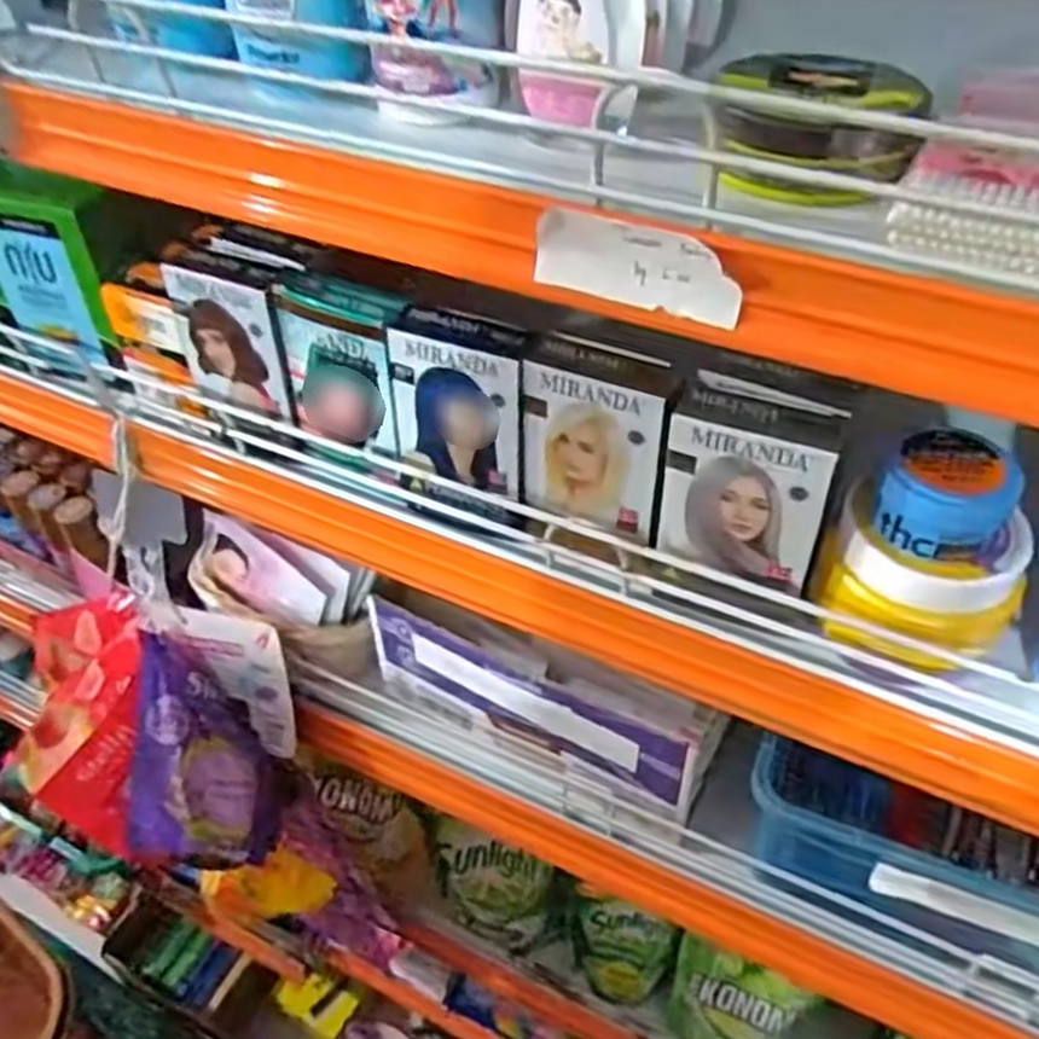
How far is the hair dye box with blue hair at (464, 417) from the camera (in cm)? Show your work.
Opposite edges: (457, 311), (451, 506)
Physical size ≈ 9.6 cm
Size in the image = sqrt((457 - 451)^2 + (506 - 311)^2) = 195 px
Focal length ≈ 920 px
Distance from the camera = focal length * physical size / size in the image = 920 * 9.6 / 195 = 45.3 cm
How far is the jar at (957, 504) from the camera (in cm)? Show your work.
Opposite edges: (875, 495), (1023, 495)
Physical size ≈ 6.1 cm
Size in the image = 1023 - 875 = 148 px
Distance from the camera = focal length * physical size / size in the image = 920 * 6.1 / 148 = 37.9 cm
